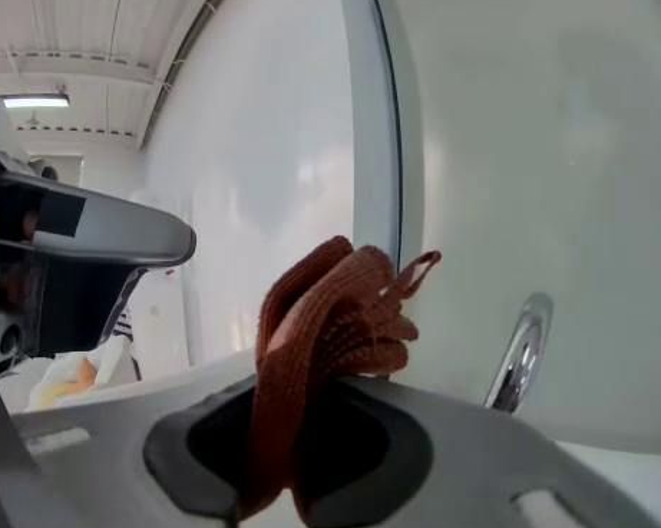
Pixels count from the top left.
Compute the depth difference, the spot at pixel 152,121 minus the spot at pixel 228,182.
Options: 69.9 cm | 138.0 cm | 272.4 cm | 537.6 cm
138.0 cm
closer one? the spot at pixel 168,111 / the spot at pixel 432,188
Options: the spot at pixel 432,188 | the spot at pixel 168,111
the spot at pixel 432,188
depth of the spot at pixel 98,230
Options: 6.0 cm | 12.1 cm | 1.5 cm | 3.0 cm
6.0 cm
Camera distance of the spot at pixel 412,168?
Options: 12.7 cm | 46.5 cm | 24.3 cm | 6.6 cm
46.5 cm
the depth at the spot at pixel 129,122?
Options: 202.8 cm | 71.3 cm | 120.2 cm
202.8 cm
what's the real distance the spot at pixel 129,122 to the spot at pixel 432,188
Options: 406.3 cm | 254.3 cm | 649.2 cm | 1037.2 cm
406.3 cm
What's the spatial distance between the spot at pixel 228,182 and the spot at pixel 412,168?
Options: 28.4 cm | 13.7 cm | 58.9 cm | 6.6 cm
58.9 cm
